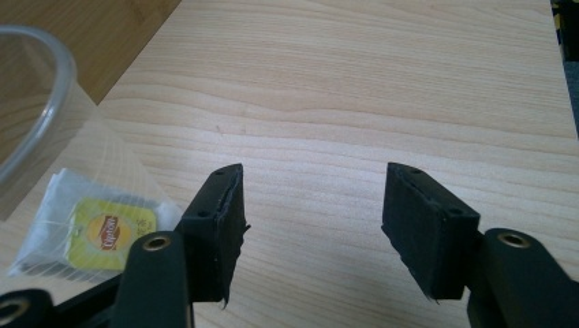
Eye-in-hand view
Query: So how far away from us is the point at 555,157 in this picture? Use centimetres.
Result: Roughly 14.0 centimetres from the viewpoint.
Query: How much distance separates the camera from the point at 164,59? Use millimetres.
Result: Roughly 218 millimetres.
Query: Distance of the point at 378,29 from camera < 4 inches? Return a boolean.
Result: false
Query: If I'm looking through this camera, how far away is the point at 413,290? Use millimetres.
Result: Its depth is about 120 millimetres.
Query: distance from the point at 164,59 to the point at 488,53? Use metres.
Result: Straight line: 0.217 metres.
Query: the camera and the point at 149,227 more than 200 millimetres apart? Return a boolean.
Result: false
